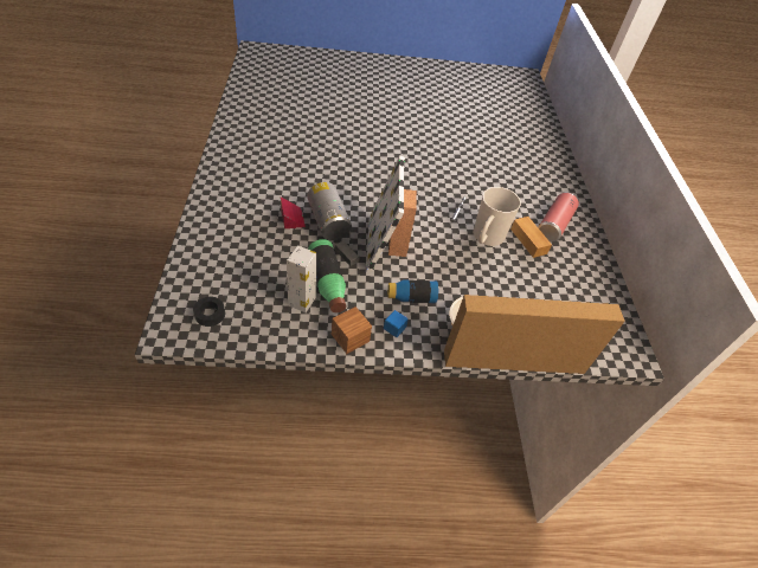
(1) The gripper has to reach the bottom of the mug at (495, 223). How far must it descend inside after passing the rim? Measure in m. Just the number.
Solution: 0.098
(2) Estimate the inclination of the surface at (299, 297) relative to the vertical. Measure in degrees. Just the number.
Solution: 0
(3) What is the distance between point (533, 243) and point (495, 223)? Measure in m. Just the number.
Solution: 0.102
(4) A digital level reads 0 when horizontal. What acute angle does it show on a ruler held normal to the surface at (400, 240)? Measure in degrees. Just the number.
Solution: 0
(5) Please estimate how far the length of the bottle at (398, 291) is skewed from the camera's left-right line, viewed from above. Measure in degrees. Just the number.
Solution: 2
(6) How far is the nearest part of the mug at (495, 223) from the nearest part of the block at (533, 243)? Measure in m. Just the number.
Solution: 0.021
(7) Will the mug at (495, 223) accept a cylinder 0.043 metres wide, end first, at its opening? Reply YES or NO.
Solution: YES
